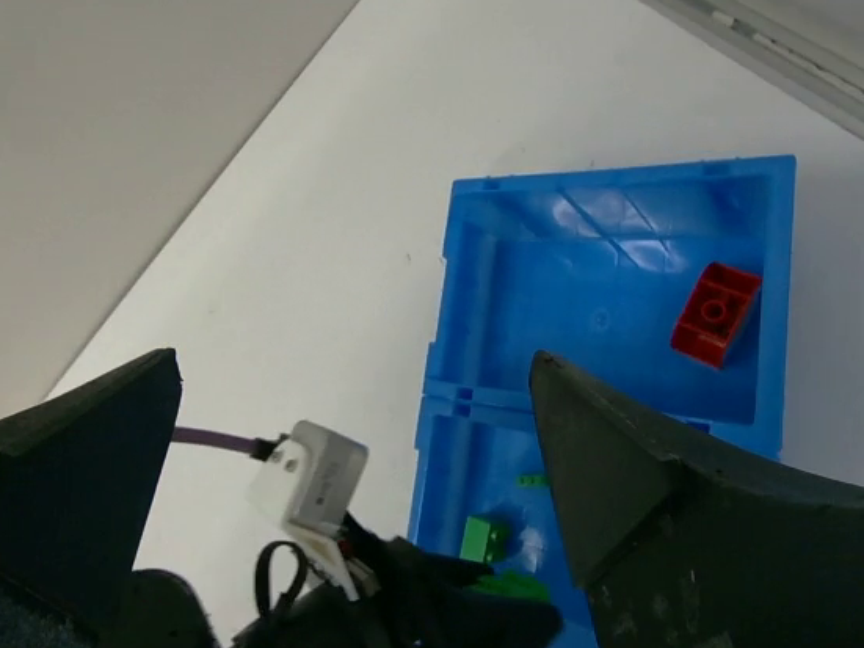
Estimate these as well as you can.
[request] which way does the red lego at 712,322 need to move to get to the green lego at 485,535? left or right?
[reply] left
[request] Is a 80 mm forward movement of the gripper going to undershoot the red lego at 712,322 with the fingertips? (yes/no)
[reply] yes
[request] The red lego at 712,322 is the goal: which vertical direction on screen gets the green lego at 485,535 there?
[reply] up
